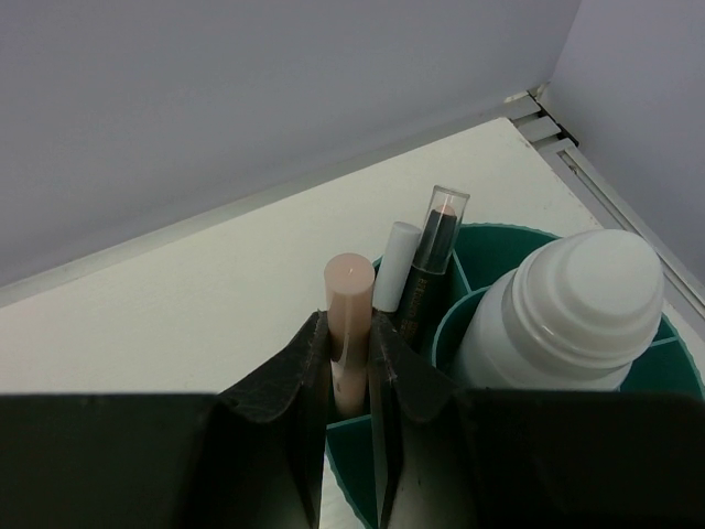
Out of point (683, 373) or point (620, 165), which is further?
point (620, 165)

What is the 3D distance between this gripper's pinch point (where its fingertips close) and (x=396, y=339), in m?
0.036

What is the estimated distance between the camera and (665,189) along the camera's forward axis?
1.057ft

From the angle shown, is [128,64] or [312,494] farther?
[128,64]

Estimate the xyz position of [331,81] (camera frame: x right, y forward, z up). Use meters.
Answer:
(-0.012, 0.301, 0.126)

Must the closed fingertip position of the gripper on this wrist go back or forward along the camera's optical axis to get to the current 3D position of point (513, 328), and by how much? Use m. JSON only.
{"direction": "back", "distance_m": 0.031}

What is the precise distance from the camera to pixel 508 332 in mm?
121

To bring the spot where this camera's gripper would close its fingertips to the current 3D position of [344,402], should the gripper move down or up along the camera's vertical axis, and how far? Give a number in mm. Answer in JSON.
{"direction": "down", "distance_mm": 29}

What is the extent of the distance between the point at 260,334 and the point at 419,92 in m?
0.222

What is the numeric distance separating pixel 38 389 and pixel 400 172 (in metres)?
0.290

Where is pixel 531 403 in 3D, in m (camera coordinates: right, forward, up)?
(0.014, 0.033, -0.011)

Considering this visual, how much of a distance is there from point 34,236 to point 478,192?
32.4 centimetres

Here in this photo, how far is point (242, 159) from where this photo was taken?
32.7cm

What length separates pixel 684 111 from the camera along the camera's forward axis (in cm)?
29.1

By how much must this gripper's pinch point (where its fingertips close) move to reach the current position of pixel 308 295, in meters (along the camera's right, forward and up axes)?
(-0.027, 0.144, -0.001)

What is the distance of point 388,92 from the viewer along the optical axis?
33.0 cm

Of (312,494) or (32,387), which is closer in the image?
(312,494)

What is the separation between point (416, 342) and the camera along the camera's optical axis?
7.67 inches

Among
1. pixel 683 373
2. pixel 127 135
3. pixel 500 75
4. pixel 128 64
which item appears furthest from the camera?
pixel 500 75

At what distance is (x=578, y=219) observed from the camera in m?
0.310

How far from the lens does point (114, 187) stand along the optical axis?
0.300 metres

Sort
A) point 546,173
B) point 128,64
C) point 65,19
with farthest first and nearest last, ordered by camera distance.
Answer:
point 546,173 > point 128,64 > point 65,19

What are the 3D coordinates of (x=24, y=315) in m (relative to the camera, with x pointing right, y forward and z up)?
(-0.226, 0.299, -0.037)

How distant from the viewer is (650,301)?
0.092 metres

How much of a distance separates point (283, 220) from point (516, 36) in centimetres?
23.1

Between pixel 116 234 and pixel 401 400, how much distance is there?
0.321 metres

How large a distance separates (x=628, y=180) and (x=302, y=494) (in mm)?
374
